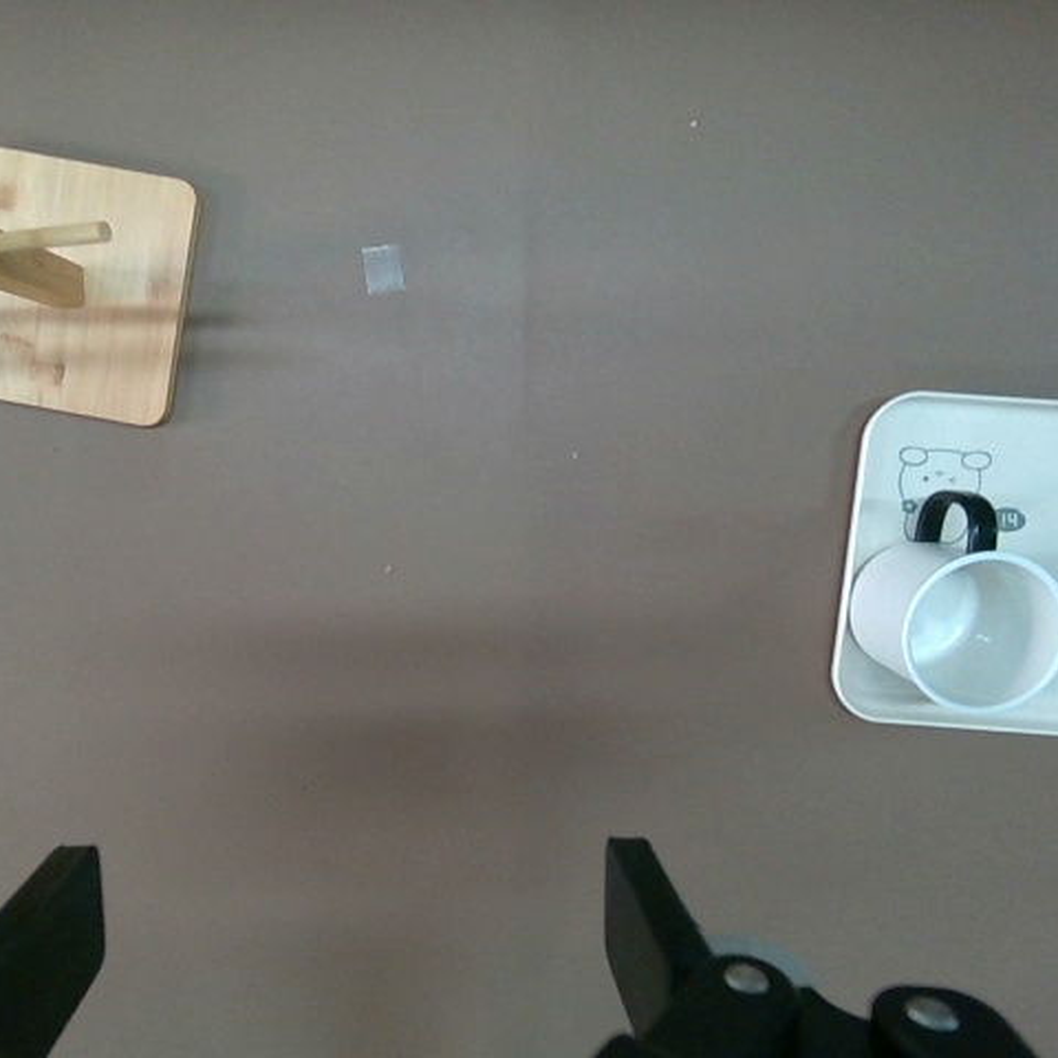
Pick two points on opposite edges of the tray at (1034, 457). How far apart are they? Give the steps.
Real span ≈ 22.2 cm
Opposite edges: (968, 729), (993, 397)
Span in pixels = sqrt((993 - 968)^2 + (729 - 397)^2) = 333 px
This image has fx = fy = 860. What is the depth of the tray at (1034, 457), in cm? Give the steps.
Depth = focal length * real span / span in pixels = 860 * 22.2 / 333 = 57.3 cm
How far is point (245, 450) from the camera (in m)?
0.57
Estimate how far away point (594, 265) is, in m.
0.55
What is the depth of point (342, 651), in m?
0.58
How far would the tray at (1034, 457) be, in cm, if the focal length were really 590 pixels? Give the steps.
Depth = focal length * real span / span in pixels = 590 * 22.2 / 333 = 39.3 cm
